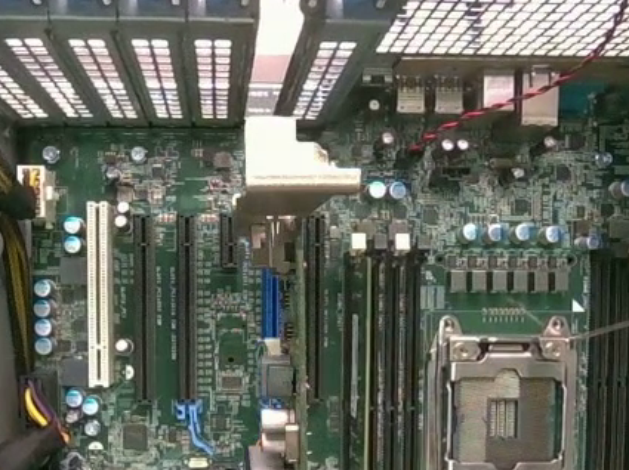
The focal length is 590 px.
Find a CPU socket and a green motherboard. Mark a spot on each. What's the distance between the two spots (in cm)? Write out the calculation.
CPU socket: pixel (500, 390), depth ≈ 28.7 cm
Green motherboard: pixel (406, 256), depth ≈ 27.5 cm
Gap across the image ≈ 8.2 cm
Depth gap = 28.7 - 27.5 = 1.2 cm
Straight-line distance = √(gap across the image² + depth gap²) = √(8.2² + 1.2²) = 8.3 cm
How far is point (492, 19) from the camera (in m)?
0.215
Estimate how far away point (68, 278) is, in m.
0.276
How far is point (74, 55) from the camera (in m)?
0.197
